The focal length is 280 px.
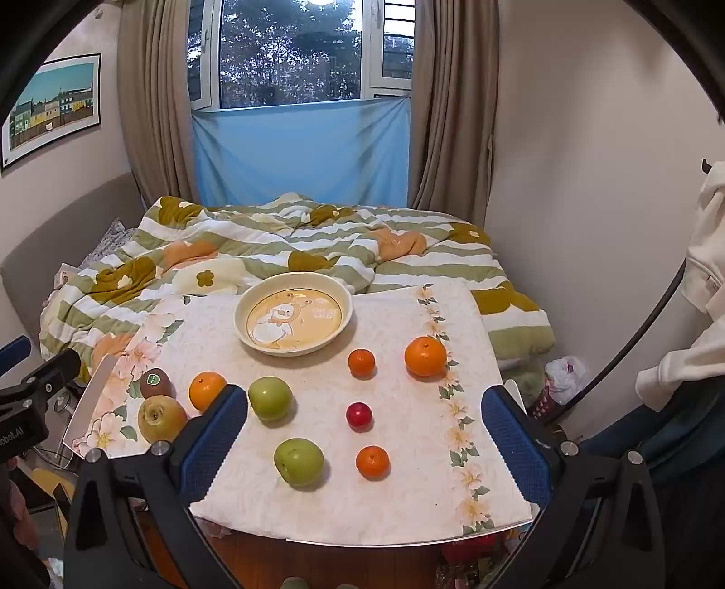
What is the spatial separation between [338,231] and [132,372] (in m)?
0.950

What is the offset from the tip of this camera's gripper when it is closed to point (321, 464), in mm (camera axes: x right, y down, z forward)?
(-44, 123, 123)

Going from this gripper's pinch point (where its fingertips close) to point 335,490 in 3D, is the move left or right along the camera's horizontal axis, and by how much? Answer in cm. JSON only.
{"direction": "left", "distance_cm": 3.2}

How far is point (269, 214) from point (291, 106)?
707 mm

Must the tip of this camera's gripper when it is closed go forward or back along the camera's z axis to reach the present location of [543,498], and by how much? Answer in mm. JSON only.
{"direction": "back", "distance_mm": 75}

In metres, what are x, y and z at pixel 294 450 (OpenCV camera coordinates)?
(-0.069, 0.141, 0.247)

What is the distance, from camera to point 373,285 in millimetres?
877

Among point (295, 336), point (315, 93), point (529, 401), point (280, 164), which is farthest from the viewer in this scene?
point (280, 164)

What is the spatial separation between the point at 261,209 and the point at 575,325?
143.6 centimetres

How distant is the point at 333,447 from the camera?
29.8 centimetres

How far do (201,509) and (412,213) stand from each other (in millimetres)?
1397

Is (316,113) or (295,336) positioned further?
(316,113)

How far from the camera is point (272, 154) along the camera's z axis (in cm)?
139.1

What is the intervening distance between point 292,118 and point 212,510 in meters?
1.690

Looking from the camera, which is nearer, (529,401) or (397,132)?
(529,401)

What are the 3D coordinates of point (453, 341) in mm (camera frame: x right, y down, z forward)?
(145, 52, 433)

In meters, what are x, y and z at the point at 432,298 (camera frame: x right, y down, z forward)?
(0.131, -0.020, 0.524)

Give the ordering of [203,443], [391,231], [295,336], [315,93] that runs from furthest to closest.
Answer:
1. [315,93]
2. [391,231]
3. [295,336]
4. [203,443]

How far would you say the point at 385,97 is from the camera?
1210mm

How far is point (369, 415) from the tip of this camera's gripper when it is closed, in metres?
0.203

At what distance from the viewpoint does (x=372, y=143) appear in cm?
139.0

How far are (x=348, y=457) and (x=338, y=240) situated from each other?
35.54 inches

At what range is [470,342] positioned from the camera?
1.398ft

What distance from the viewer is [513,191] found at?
1044 mm

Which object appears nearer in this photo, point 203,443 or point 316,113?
point 203,443

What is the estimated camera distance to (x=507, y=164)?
1059 mm

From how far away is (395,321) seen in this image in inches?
18.56
